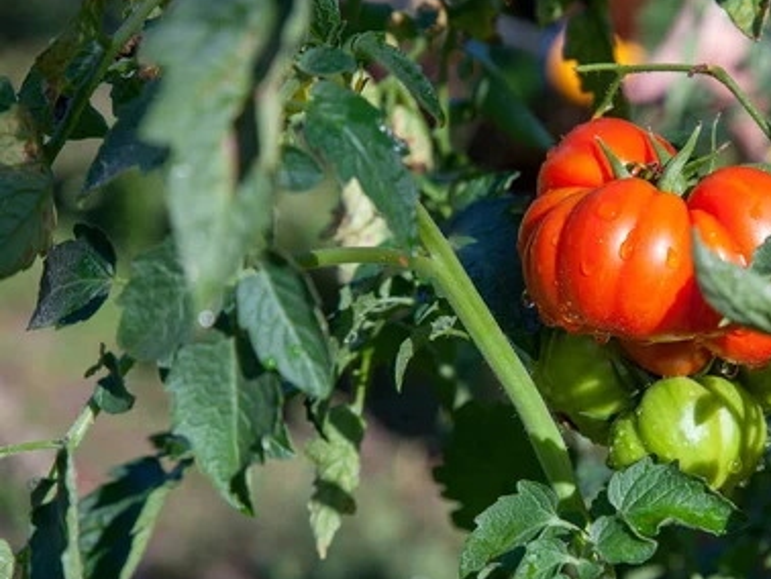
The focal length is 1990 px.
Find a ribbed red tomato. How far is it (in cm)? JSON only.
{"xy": [647, 247], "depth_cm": 62.8}
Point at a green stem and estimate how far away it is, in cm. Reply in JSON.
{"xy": [502, 359], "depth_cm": 63.4}
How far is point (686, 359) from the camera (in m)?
0.674
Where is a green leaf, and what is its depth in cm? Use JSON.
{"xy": [207, 123], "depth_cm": 45.1}
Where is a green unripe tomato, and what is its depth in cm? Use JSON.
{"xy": [694, 431], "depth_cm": 66.0}
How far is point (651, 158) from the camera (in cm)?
69.1
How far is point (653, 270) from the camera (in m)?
0.627
